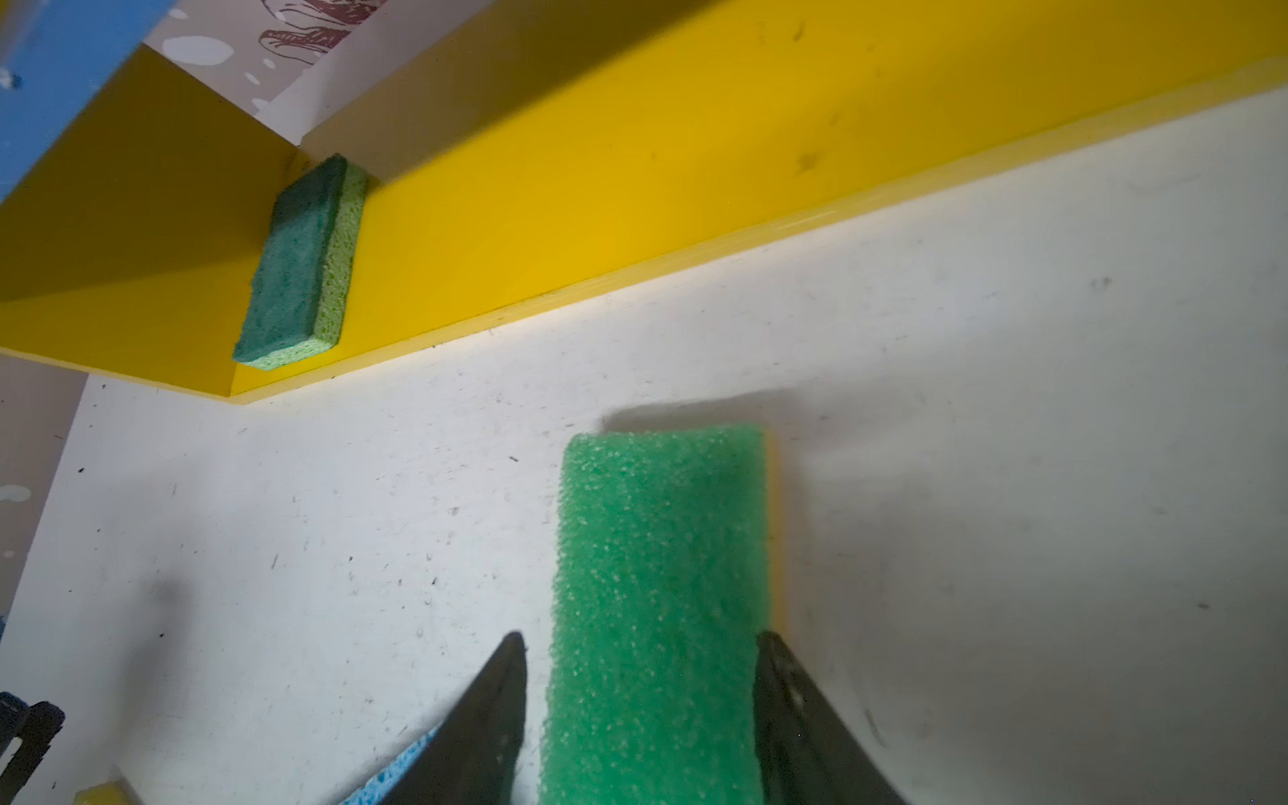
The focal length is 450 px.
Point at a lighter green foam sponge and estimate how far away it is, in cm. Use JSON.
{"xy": [664, 498], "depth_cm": 13.4}
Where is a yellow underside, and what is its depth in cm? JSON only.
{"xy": [771, 119], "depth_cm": 16.2}
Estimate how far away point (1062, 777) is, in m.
0.099
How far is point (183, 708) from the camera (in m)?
0.253
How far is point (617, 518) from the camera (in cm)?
13.9
